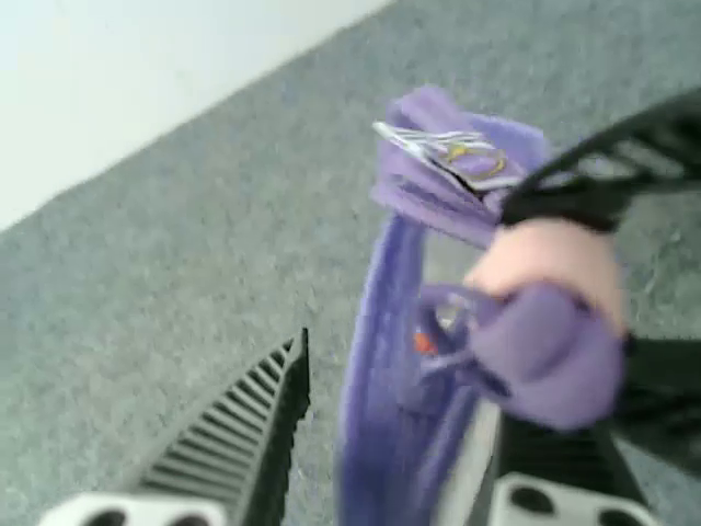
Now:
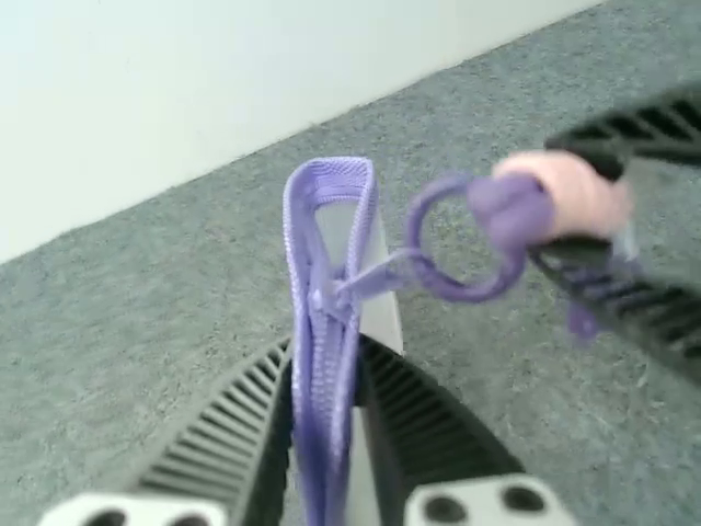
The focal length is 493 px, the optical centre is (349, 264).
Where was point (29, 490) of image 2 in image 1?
[61, 442]
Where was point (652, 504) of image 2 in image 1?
hidden
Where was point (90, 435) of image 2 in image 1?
[112, 386]
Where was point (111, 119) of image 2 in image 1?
[87, 69]
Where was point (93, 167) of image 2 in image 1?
[77, 121]
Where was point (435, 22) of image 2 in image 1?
out of view
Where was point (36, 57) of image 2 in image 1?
out of view
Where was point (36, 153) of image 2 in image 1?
[18, 114]
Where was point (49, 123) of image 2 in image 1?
[25, 80]
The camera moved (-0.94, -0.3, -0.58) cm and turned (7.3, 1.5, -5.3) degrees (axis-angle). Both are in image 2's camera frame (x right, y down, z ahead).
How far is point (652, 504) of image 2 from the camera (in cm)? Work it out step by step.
Match in image 1: hidden, so can't triangulate
Depth ≈ 27.4 cm
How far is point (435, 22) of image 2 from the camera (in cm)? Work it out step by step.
Match in image 1: out of view, so can't triangulate
Depth ≈ 52.4 cm
